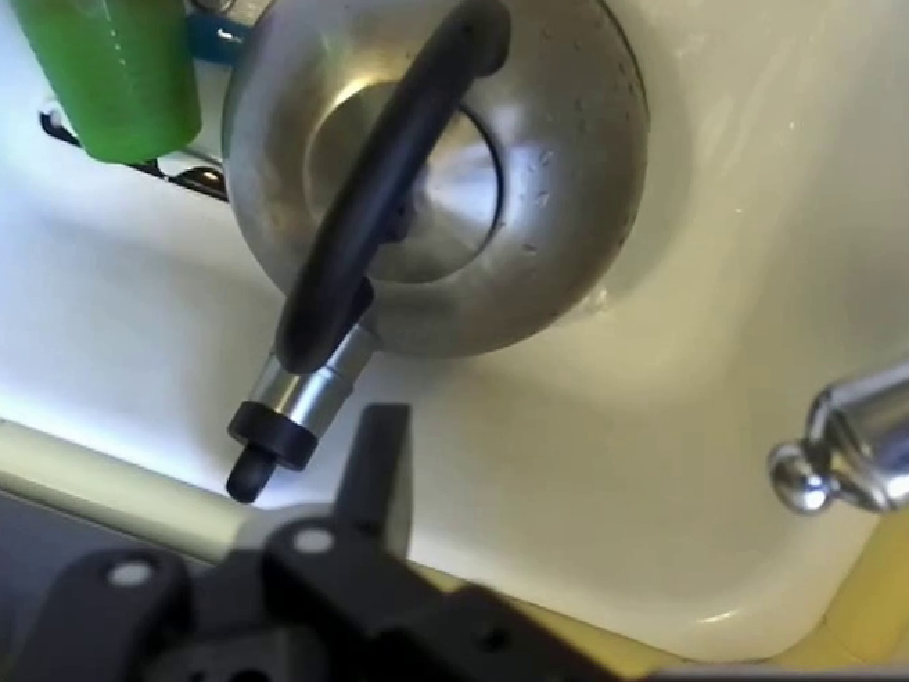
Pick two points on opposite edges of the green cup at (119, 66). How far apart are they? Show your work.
True span ≈ 6.2 cm
Endpoints: (49, 81), (184, 54)
Apparent span = √((184 - 49)² + (81 - 54)²) = 138 px
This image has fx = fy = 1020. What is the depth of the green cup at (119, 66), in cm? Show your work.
Depth = focal length × true span / apparent span = 1020 × 6.2 / 138 = 45.8 cm
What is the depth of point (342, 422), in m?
0.46
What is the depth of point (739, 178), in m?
0.50
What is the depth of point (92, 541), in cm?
40.3
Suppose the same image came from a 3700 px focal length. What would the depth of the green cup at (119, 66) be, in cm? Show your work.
Depth = focal length × true span / apparent span = 3700 × 6.2 / 138 = 166.2 cm
